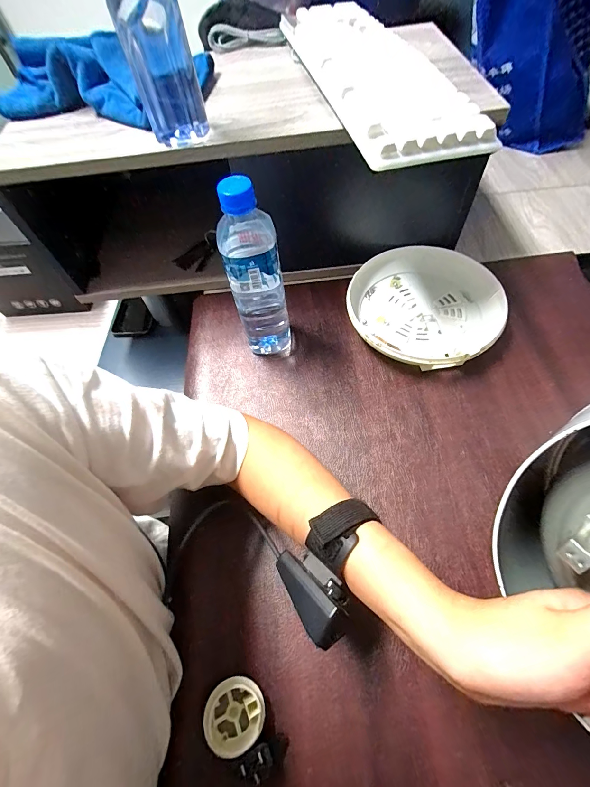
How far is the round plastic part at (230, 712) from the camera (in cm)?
27.9
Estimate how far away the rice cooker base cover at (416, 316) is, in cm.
46.5
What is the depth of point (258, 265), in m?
0.360
